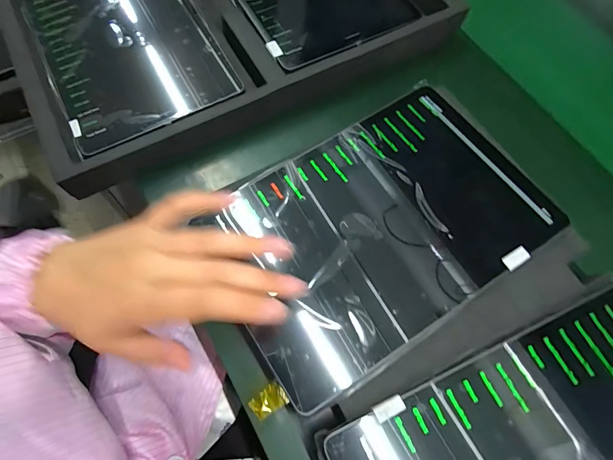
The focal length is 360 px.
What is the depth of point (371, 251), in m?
0.28
